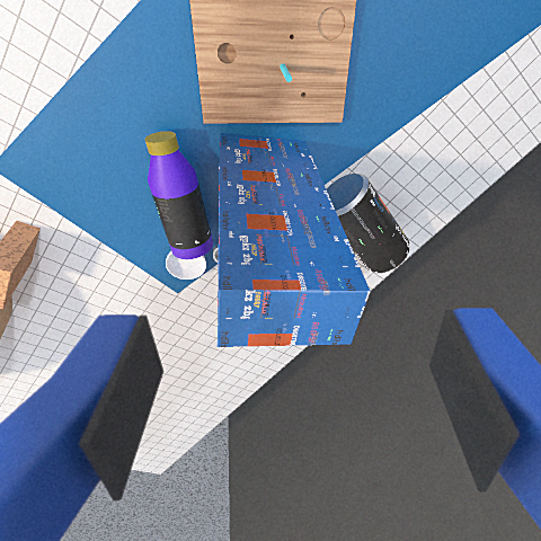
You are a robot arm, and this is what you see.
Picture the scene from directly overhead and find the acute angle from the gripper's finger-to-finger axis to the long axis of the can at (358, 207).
54 degrees
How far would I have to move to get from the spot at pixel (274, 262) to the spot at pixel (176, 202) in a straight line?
7.8 inches
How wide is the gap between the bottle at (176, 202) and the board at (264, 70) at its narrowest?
1.2 inches
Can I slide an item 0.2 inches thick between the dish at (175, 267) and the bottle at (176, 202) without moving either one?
yes
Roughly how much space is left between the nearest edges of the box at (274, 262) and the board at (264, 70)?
0.5 inches
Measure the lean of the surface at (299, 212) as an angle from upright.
0 degrees
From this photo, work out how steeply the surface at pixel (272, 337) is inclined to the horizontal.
0 degrees
